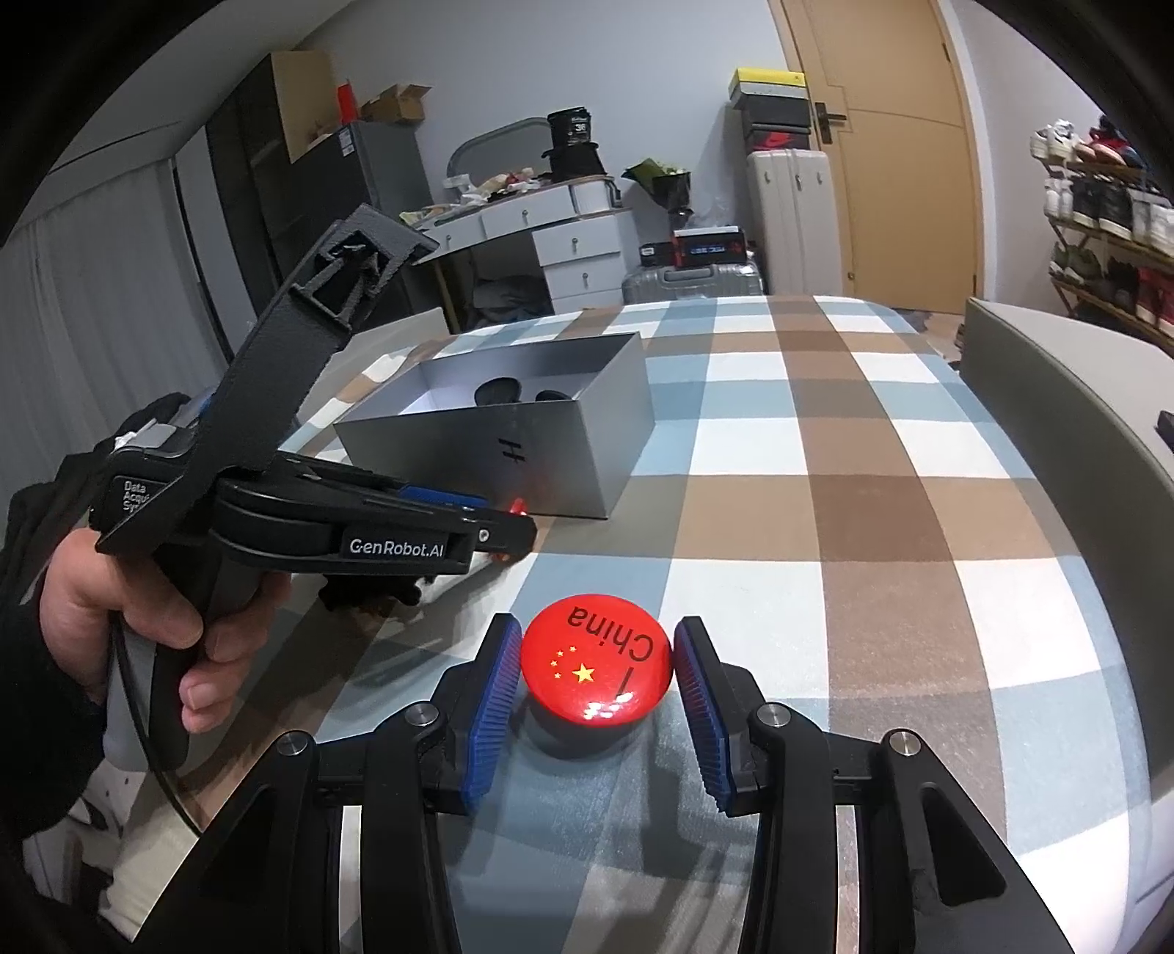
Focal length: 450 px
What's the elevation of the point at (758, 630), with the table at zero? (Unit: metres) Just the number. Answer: 0.000
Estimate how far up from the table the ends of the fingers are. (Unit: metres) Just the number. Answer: 0.032
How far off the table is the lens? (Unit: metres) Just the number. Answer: 0.138
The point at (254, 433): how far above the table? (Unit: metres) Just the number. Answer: 0.117
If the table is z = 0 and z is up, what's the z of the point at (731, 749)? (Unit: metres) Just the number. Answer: 0.061
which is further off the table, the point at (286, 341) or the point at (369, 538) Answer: point at (286, 341)
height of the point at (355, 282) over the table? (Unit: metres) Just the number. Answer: 0.140
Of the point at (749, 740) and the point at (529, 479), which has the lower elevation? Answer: point at (529, 479)
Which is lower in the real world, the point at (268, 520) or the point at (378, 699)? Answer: point at (378, 699)
